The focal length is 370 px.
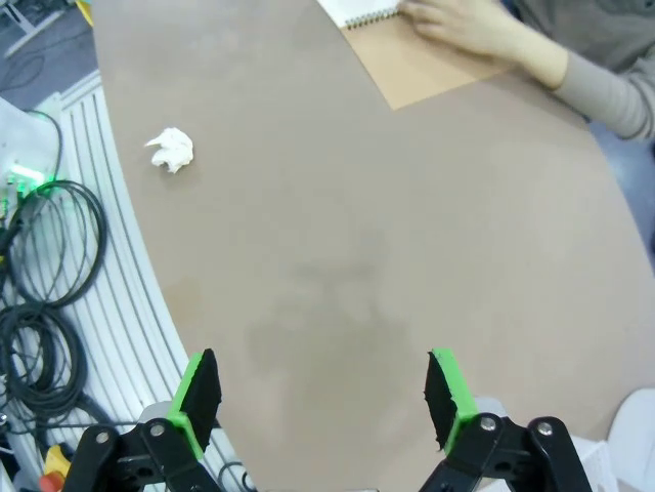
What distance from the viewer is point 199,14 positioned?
1.421 ft

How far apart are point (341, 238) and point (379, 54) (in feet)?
0.795

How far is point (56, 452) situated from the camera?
451 mm

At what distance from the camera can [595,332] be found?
1.235 ft

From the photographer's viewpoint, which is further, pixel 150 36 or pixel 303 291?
pixel 150 36

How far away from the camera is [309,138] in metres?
0.406

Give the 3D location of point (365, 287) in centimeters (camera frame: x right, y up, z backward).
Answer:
(3.9, -3.3, -38.6)

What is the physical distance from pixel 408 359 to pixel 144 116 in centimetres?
43.2

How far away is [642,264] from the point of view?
0.387 m

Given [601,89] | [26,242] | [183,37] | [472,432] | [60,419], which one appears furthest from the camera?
[26,242]

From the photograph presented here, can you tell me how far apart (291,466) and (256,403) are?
8.3 cm

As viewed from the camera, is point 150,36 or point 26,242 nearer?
point 150,36

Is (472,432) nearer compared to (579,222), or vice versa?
(472,432)

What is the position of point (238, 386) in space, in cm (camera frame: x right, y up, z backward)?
(-9.5, -14.0, -37.3)

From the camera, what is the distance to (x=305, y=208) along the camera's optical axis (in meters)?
0.396

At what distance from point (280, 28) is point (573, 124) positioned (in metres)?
0.419

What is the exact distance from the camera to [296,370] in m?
0.375

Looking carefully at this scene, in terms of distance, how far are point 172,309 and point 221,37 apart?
0.356 m

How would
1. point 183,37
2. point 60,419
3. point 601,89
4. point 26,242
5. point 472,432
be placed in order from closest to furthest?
point 472,432 < point 601,89 < point 183,37 < point 60,419 < point 26,242

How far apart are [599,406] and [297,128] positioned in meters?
0.520

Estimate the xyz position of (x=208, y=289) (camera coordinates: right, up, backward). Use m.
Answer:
(-0.129, -0.036, -0.386)

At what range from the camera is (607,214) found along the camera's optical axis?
395 mm

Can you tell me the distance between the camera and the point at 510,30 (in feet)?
1.179
